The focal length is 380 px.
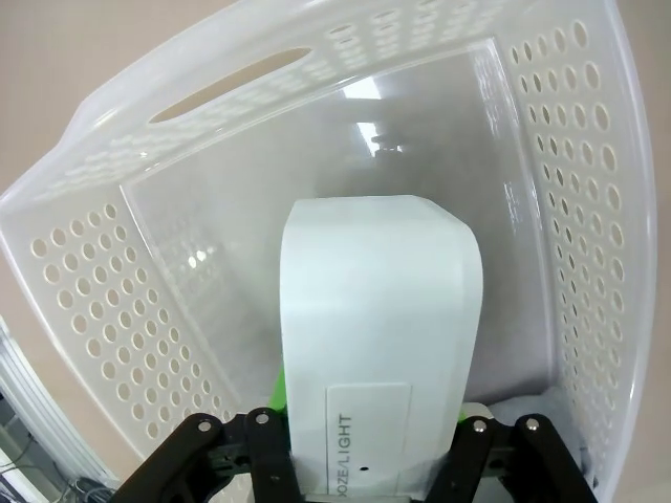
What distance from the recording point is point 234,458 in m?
0.103

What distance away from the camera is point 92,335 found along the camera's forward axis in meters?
0.139

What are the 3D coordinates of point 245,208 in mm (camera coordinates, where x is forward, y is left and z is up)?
(171, 42, 24)

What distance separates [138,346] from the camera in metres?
0.164

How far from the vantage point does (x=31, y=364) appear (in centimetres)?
24.8

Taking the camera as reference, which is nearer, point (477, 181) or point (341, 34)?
point (341, 34)

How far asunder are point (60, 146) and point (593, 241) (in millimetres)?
177

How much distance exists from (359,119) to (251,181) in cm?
5.5

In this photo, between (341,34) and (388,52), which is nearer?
(341,34)

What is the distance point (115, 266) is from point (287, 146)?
101 mm

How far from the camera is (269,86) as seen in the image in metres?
0.132

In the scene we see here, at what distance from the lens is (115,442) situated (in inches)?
10.46

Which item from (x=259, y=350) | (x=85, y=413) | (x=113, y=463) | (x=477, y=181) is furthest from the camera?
(x=113, y=463)

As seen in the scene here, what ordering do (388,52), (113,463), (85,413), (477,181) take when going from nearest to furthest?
1. (388,52)
2. (477,181)
3. (85,413)
4. (113,463)

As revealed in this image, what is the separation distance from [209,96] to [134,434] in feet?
0.514

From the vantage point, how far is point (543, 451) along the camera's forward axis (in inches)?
3.57

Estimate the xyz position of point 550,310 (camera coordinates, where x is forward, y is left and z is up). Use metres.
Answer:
(0.168, -0.107, -0.026)

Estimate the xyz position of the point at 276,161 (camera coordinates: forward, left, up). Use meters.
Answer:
(0.162, 0.026, 0.043)

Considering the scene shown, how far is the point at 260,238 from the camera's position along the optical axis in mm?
176

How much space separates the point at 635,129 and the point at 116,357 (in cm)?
20.7

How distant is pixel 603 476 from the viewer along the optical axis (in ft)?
0.401

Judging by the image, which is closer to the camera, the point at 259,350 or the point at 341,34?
the point at 341,34

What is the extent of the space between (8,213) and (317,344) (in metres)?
0.129
